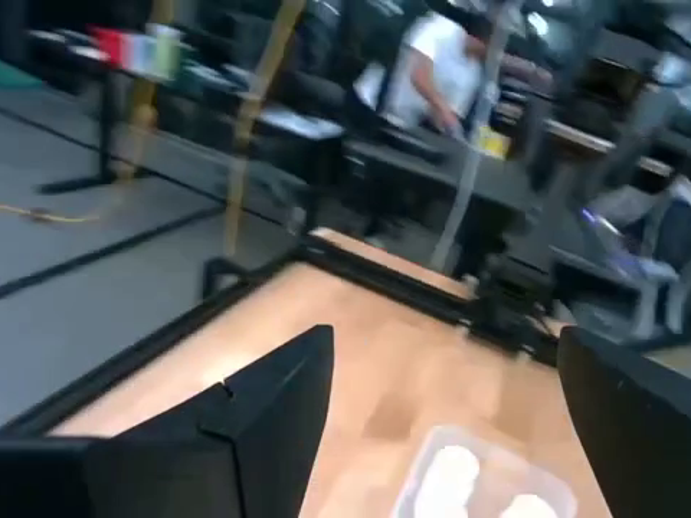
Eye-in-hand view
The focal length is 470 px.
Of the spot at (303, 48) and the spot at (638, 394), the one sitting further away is the spot at (303, 48).
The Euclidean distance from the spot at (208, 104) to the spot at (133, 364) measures 7 feet.
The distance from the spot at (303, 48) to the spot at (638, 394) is 9 feet.
